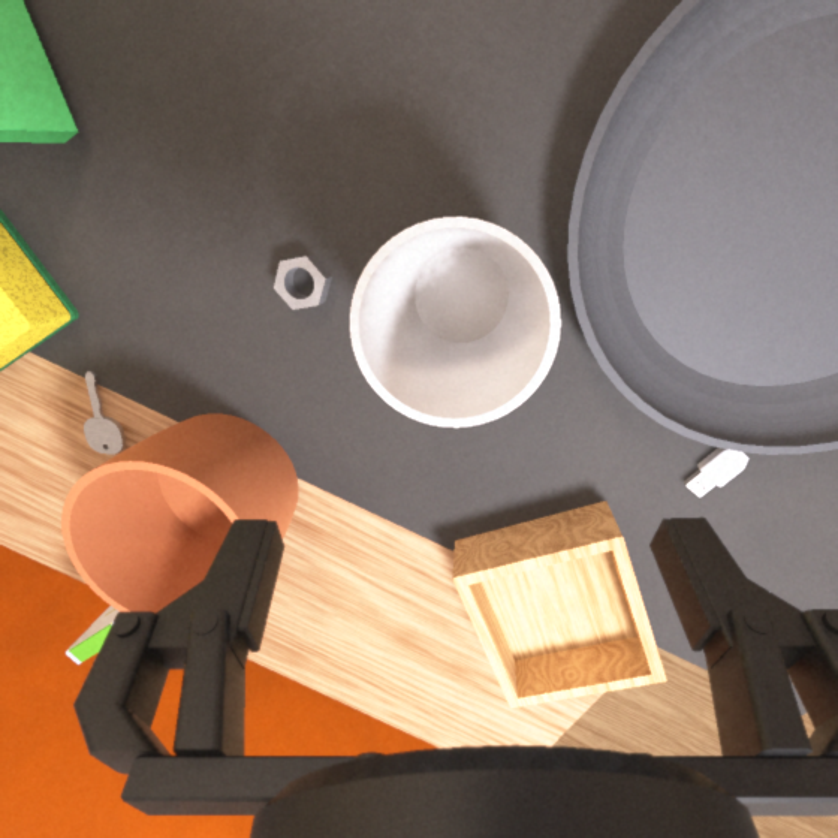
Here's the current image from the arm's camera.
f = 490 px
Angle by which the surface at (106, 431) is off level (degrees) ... 0
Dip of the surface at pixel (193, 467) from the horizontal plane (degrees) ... 90
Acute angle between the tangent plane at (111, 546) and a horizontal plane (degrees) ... 88
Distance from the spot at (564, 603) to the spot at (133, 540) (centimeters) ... 27.9
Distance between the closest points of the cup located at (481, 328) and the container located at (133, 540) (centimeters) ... 10.4
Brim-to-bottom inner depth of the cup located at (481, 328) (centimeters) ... 9.0
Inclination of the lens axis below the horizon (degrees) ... 67
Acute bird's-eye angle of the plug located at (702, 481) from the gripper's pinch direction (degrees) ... 51
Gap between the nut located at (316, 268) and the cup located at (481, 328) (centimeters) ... 4.0
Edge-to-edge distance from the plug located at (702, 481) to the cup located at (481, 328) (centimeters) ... 13.6
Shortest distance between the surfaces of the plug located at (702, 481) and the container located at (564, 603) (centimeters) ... 4.5
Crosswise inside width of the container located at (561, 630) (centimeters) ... 8.5
